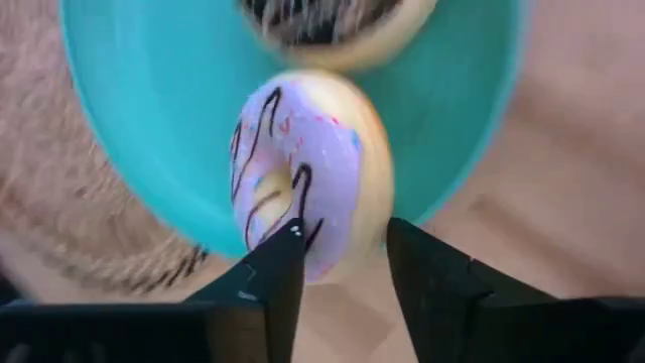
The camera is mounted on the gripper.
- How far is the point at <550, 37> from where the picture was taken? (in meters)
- 0.115 meters.
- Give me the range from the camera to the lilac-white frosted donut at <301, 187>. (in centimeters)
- 9.6 centimeters.
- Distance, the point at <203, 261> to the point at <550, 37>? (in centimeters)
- 21.3 centimeters.
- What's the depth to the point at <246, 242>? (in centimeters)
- 11.7 centimeters.
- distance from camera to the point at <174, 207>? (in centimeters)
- 17.2 centimeters.
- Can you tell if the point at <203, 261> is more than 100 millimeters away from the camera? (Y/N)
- Y.
